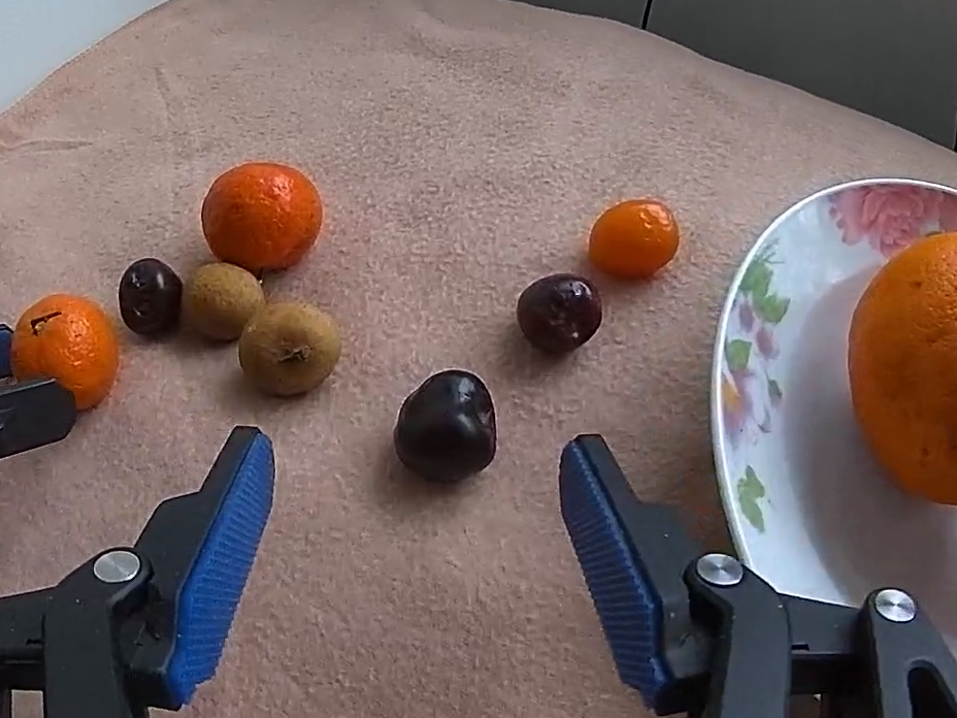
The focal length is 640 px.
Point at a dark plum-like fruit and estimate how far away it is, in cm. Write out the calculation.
Location: (449, 421)
Endpoints: (445, 370), (445, 483)
Span in the image = 483 - 370 = 113 px
True span ≈ 2.8 cm
Distance from the camera = focal length × true span / span in the image = 640 × 2.8 / 113 = 15.9 cm
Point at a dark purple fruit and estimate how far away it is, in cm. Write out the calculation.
Location: (558, 308)
Endpoints: (519, 327), (600, 300)
Span in the image = √((600 - 519)² + (327 - 300)²) = 85 px
True span ≈ 2.3 cm
Distance from the camera = focal length × true span / span in the image = 640 × 2.3 / 85 = 17.3 cm
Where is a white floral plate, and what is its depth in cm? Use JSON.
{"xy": [816, 518], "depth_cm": 12.2}
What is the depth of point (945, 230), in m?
0.154
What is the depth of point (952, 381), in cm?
9.7
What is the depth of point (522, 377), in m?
0.174
